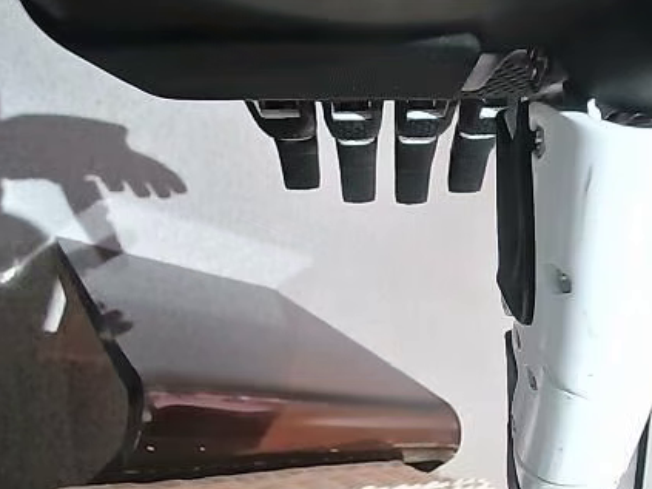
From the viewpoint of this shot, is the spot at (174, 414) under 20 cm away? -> No.
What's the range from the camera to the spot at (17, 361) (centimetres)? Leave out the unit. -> 52.9
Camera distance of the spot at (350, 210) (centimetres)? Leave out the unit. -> 75.5
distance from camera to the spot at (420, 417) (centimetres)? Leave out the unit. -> 40.3
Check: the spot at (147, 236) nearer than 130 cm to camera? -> Yes.
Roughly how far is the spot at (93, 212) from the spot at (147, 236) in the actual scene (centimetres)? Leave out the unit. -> 5.9
